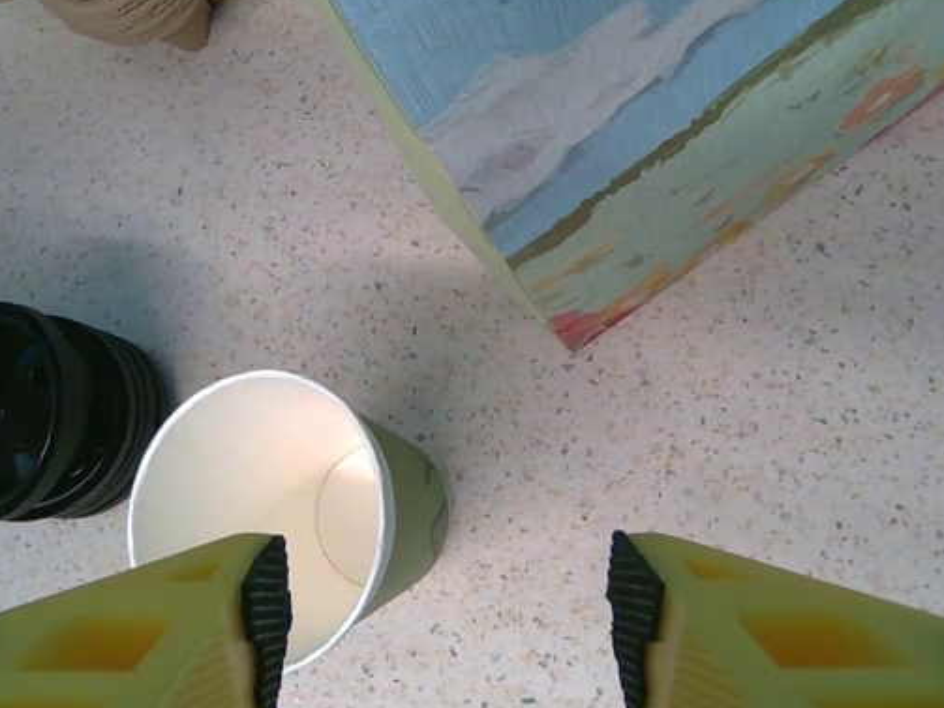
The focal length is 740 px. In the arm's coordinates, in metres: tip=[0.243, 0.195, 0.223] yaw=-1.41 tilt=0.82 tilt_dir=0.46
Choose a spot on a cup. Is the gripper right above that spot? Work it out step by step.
Cup: at (265, 453)
Where the gripper would land: (615, 545)
Gap right in the picture ≈ -0.123 m
Gap up in the picture ≈ 0.035 m
Picture right, in the arm's axes = (cos(yaw), sin(yaw)) = (cos(-1.41), sin(-1.41)) = (0.160, -0.987)
Picture up, in the arm's axes = (-sin(yaw), cos(yaw)) = (0.987, 0.160)
Move = gap right × picture right + gap up × picture up = -0.123 × (0.160, -0.987) + 0.035 × (0.987, 0.160) = (0.015, 0.127) m
Target = tip + move = (0.243, 0.195) + (0.015, 0.127) = (0.258, 0.322) m
Length of the move = √(0.015² + 0.127²) = 0.128 m
Lined up (within 0.02 m)? 0.128 ≥ 0.02, so no
